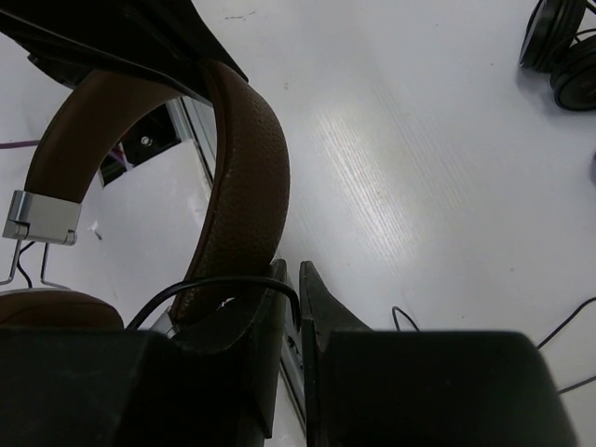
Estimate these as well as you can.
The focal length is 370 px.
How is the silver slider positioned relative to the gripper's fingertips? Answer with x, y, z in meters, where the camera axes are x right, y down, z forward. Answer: (-0.134, -0.019, 0.042)
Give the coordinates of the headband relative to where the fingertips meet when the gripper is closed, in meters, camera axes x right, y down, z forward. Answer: (-0.014, -0.030, -0.031)
